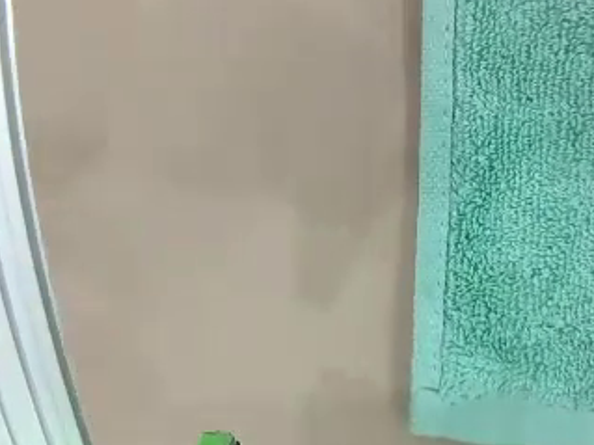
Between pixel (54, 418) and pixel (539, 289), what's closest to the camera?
Pixel (539, 289)
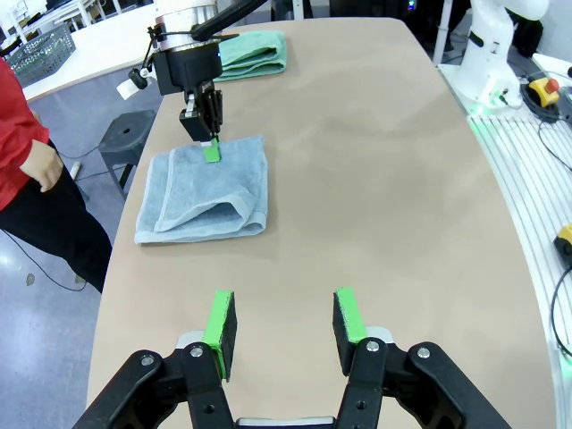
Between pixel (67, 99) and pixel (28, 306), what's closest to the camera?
Pixel (28, 306)
